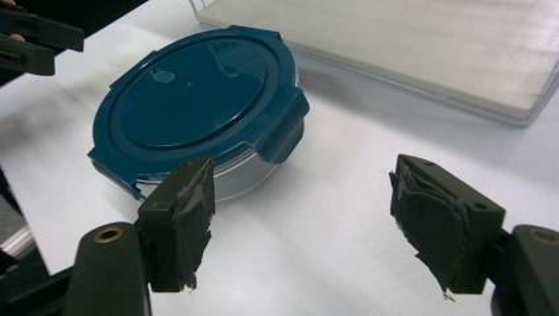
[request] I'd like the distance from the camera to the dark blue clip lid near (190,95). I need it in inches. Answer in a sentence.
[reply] The dark blue clip lid near (190,95) appears at a camera distance of 7.6 inches.
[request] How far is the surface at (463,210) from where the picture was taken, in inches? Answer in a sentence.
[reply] By my estimate, the surface at (463,210) is 2.8 inches from the camera.
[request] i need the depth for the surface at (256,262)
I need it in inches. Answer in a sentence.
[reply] The camera depth at the surface at (256,262) is 7.4 inches.
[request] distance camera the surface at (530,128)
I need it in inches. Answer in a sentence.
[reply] In this image, the depth of the surface at (530,128) is roughly 7.8 inches.
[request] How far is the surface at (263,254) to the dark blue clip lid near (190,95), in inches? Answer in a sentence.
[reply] In the real scene, the surface at (263,254) and the dark blue clip lid near (190,95) are separated by 4.6 inches, point to point.
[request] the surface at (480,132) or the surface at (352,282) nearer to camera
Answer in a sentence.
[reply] When the surface at (480,132) and the surface at (352,282) are compared by distance to the camera, the closer is the surface at (352,282).
